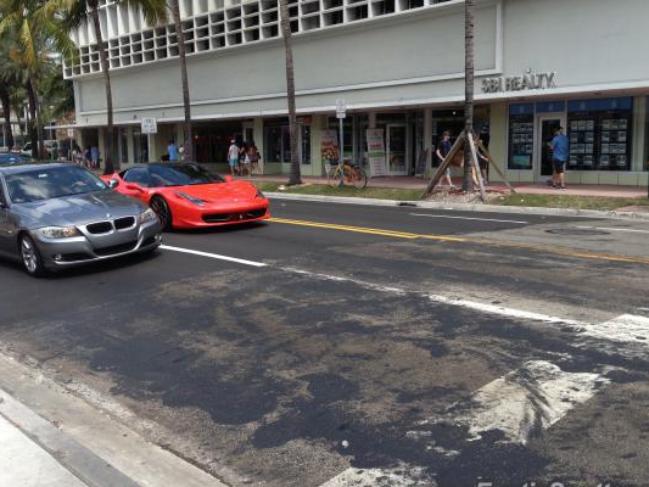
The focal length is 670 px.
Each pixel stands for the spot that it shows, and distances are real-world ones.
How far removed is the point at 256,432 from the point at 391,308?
2883mm

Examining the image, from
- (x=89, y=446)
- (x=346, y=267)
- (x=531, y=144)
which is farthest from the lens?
(x=531, y=144)

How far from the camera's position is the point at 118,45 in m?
40.1

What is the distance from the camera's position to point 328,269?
9140mm

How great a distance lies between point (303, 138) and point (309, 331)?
25292 millimetres

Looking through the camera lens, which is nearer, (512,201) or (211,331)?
(211,331)

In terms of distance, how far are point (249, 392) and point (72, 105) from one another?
56.2m

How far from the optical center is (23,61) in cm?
3741

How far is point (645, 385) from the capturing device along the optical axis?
4.76 m

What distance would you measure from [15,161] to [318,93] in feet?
40.0

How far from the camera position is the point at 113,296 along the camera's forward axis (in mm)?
8249

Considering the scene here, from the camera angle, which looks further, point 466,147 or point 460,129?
point 460,129

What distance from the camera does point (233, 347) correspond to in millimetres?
6101

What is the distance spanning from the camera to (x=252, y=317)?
22.9ft

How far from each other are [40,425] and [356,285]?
14.0ft

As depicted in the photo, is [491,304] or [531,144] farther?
[531,144]

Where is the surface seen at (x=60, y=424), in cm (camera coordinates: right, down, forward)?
(-187, 128, 475)

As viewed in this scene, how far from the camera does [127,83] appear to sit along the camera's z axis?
40237mm

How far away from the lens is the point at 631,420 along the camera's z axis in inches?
167

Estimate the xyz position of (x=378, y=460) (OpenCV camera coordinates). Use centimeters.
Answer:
(31, 128, 398)

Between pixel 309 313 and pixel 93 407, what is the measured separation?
8.44ft

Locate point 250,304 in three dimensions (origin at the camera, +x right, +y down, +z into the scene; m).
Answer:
(-0.83, 0.68, 7.48)

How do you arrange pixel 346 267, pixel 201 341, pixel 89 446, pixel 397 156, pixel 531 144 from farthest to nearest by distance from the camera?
pixel 397 156 → pixel 531 144 → pixel 346 267 → pixel 201 341 → pixel 89 446
